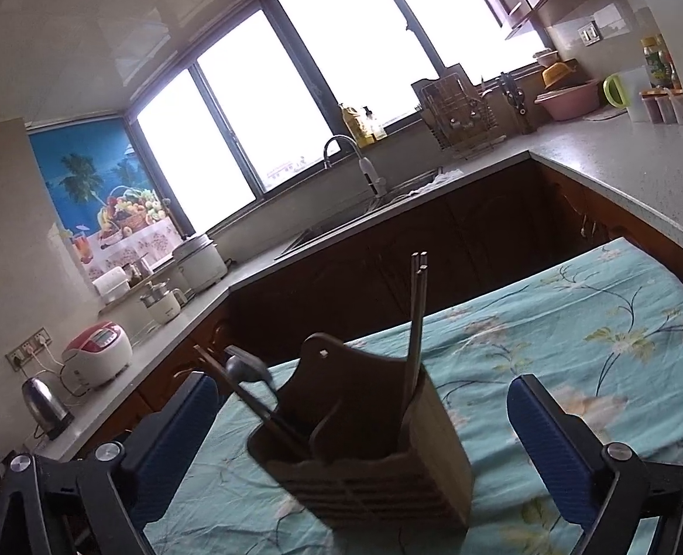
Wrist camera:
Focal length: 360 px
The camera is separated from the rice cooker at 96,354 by 106 centimetres.
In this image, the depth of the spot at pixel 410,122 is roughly 163 centimetres.
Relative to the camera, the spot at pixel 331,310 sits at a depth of 146 centimetres.
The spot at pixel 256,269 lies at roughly 159 centimetres from the camera.
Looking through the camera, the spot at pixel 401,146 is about 162 centimetres away.
